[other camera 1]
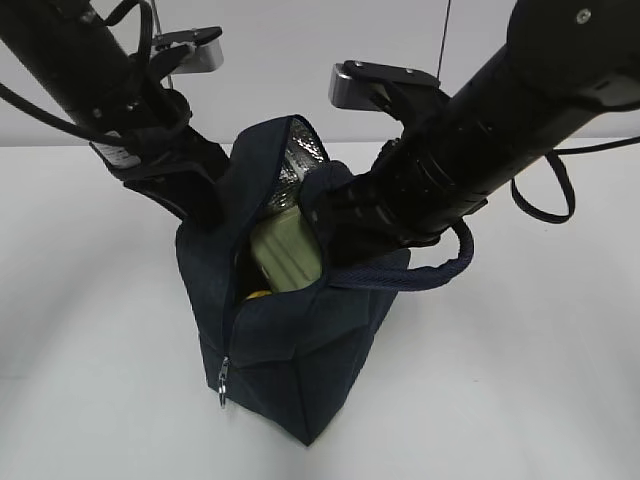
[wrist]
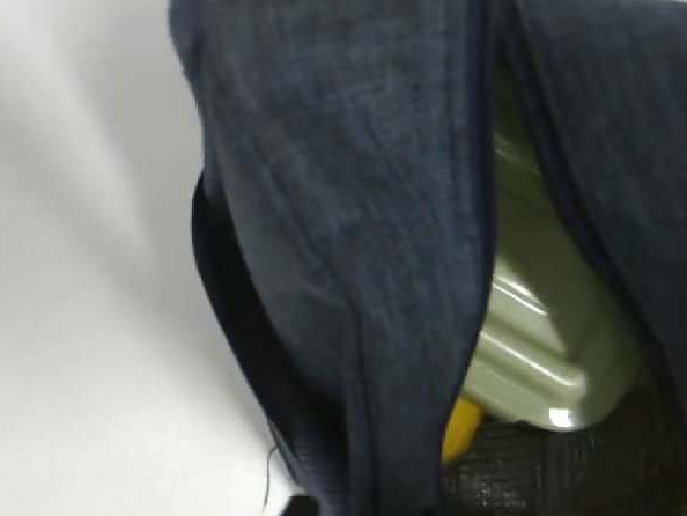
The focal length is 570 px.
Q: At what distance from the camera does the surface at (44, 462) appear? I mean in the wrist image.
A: About 28.3 cm
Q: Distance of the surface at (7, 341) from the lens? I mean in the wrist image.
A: About 27.4 cm
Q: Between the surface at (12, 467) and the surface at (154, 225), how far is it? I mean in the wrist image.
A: About 13.3 cm
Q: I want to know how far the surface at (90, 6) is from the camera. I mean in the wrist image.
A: About 28.1 cm
